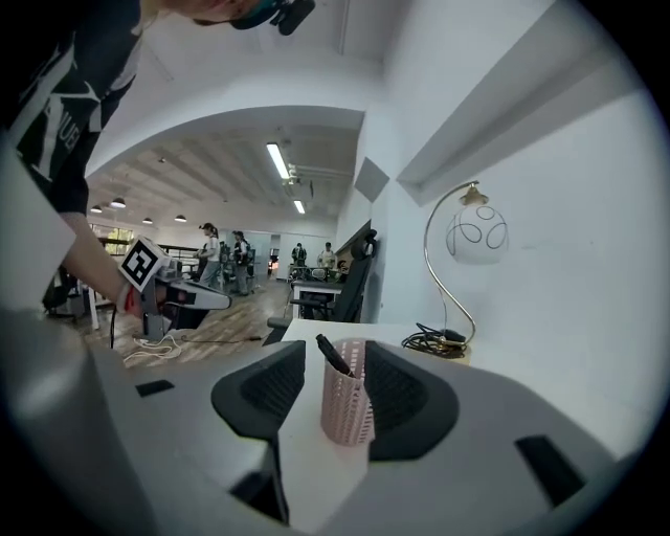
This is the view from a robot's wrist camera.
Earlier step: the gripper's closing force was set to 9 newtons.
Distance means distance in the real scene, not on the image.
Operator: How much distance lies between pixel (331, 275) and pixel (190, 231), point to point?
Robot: 5.59 m
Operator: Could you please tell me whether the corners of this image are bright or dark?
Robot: Dark, nearly black.
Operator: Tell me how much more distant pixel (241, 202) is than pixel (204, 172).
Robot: 1.20 m
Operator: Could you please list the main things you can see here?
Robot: I can see a pink holder with a dark pen-like item in it, a lamp, a coiled black cable, a black chair, a gripper, a device with a square marker, and several people.
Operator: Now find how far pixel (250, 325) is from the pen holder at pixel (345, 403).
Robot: 2.43 m
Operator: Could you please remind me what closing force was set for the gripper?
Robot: The gripper's closing force was set to 9 newtons.
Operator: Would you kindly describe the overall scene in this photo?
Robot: A wide-angle view shows a gripper with two dark fingers around a pink perforated holder on a white table, with a curved-neck lamp to the right. A person in a dark patterned shirt leans in on the left, holding a device with a black-and-white marker. Behind them is a large white room with a wooden-looking floor and several people in the distance.
